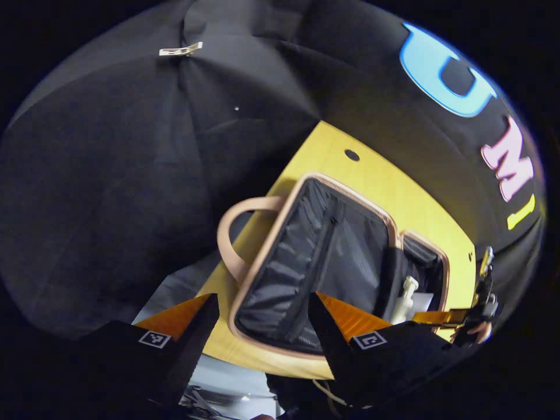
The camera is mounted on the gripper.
the spot at pixel (238, 74) distance from viewpoint	365 millimeters
the spot at pixel (210, 177) camera depth	591 millimeters
the spot at pixel (374, 331) distance to camera	68 millimeters
closest between the spot at pixel (312, 112) and the spot at pixel (375, 308)	The spot at pixel (375, 308)
distance camera to the spot at pixel (203, 192)	573 millimeters
the spot at pixel (126, 219) distance to camera	379 millimeters
line length the spot at pixel (203, 192) to the spot at pixel (210, 177)	64 millimeters
